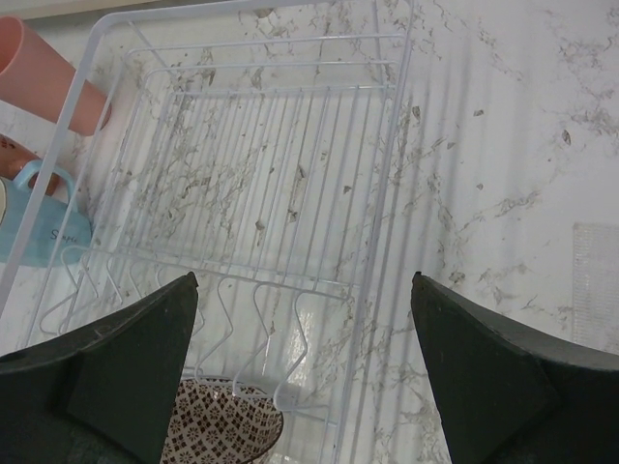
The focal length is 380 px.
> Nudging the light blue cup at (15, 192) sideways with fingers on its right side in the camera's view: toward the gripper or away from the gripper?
away from the gripper
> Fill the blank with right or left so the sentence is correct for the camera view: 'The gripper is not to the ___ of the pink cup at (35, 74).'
left
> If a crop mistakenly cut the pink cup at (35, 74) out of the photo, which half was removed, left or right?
left
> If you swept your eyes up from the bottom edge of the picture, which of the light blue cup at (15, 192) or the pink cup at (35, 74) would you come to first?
the light blue cup
